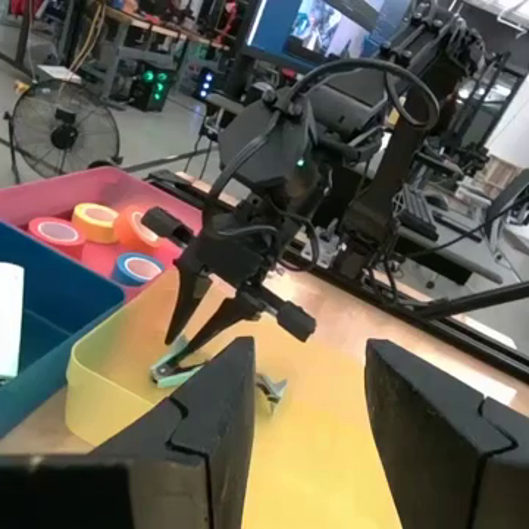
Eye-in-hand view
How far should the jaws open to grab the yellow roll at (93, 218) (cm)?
5 cm.

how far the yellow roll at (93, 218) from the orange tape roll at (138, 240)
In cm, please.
6 cm.

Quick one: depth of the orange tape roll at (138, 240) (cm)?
58 cm.

